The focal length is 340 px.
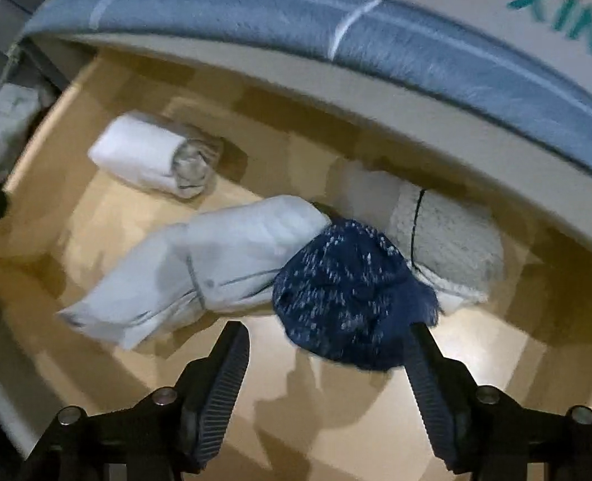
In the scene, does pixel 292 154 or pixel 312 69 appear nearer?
pixel 312 69

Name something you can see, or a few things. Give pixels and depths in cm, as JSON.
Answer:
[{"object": "blue roll", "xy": [350, 292], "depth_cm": 15.2}]

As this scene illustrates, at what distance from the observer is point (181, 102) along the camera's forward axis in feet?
0.89

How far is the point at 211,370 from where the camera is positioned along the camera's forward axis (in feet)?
0.28

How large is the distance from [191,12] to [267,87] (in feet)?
0.15

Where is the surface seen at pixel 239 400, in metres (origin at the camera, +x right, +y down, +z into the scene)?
(-0.037, 0.101, 0.201)

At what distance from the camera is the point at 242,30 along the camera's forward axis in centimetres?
9.6

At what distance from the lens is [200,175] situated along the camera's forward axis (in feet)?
0.74

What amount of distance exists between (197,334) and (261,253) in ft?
0.27

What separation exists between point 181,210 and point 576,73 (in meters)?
0.24

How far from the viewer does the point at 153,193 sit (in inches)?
9.78

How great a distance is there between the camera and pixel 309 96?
9.2cm

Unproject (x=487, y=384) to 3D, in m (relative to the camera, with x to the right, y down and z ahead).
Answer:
(0.118, 0.091, 0.179)

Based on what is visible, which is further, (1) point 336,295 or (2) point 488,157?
(1) point 336,295

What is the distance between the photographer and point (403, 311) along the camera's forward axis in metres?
0.15

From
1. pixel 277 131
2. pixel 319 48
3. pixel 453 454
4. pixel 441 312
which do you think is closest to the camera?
pixel 453 454

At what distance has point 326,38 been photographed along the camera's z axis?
0.09 m

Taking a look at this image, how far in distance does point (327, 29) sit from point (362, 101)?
0.086 ft
